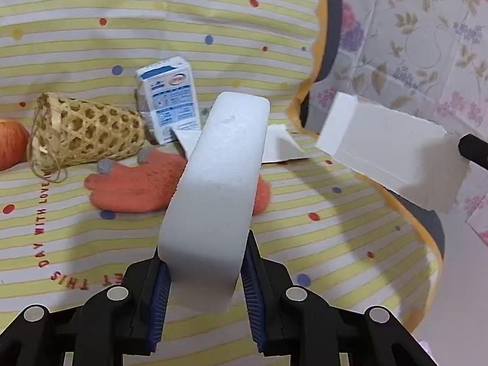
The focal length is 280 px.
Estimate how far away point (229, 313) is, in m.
0.187
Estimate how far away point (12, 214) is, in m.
0.233
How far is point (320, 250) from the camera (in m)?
0.255
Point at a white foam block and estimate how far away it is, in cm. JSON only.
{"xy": [203, 233], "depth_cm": 9.4}
